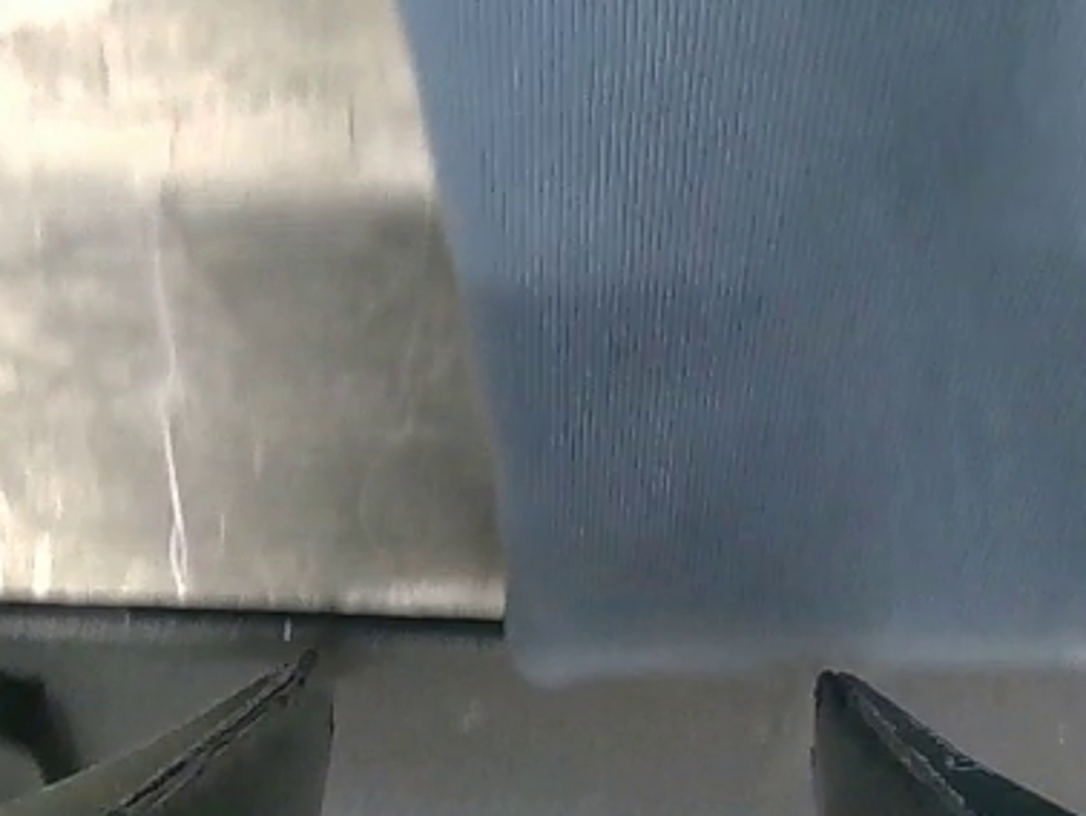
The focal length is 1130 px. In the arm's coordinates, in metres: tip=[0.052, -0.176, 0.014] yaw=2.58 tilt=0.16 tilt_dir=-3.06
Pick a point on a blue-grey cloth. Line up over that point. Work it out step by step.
Blue-grey cloth: pixel (998, 260)
Where the gripper would land: (563, 636)
Offset right in the image ≈ 0.045 m
Offset up in the image ≈ 0.060 m
Image right, in the arm's axes = (cos(yaw), sin(yaw)) = (cos(2.58), sin(2.58)) = (-0.846, 0.533)
Image up, in the arm's axes = (-sin(yaw), cos(yaw)) = (-0.533, -0.846)
Move = offset right × image right + offset up × image up = 0.045 × (-0.846, 0.533) + 0.060 × (-0.533, -0.846) = (-0.070, -0.027) m
Target = tip + move = (0.052, -0.176) + (-0.070, -0.027) = (-0.018, -0.203) m
Length of the move = √((-0.070)² + (-0.027)²) = 0.075 m
Lined up to begin with (within 0.02 m)? 0.075 ≥ 0.02, so no
